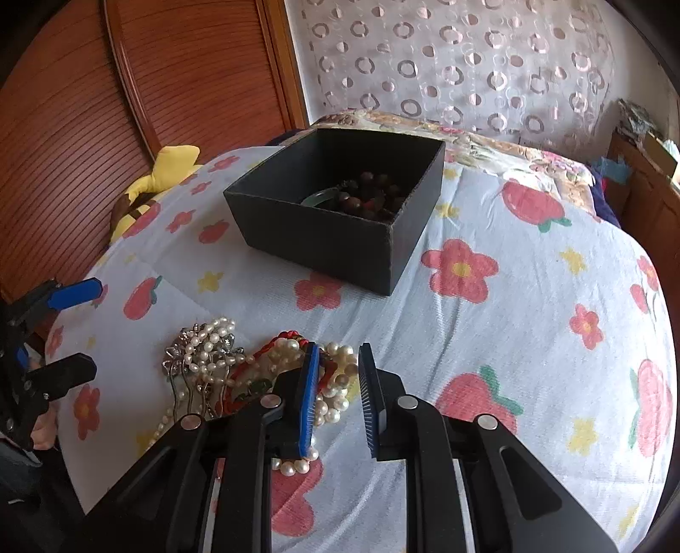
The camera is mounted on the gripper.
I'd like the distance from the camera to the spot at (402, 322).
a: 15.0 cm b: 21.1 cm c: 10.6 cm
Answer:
a: 15.0 cm
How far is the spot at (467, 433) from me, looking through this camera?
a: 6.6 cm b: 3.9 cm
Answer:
a: 6.6 cm
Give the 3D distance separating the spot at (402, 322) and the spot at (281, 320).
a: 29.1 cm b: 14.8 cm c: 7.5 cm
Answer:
c: 7.5 cm
